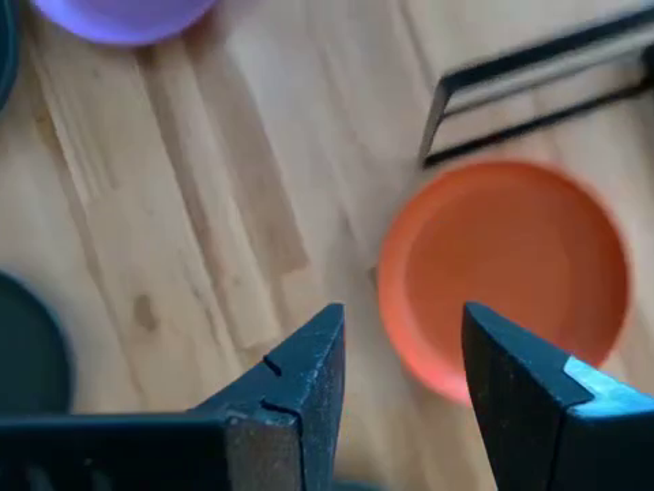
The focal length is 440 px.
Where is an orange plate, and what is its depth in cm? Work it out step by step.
Location: (507, 273)
Edge pixels: (379, 312), (620, 237)
Size in pixels = √((620 − 379)² + (312 − 237)²) = 252 px
True size ≈ 19.7 cm
Distance from the camera = focal length × true size ÷ size in pixels = 440 × 19.7 ÷ 252 = 34.4 cm
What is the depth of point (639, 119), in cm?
36.8
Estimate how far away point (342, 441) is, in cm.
38.0
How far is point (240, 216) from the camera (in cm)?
38.2
